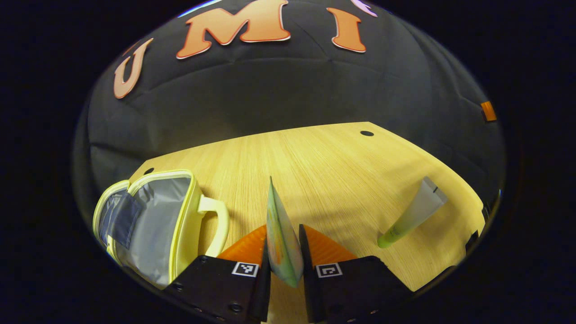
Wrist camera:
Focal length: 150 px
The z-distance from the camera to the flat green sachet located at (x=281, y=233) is 9 centimetres.
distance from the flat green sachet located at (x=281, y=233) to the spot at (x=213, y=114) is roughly 50 centimetres
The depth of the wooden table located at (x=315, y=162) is 33 centimetres.
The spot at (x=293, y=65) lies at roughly 37 centimetres from the camera.
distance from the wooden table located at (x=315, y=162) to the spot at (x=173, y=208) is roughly 34 centimetres
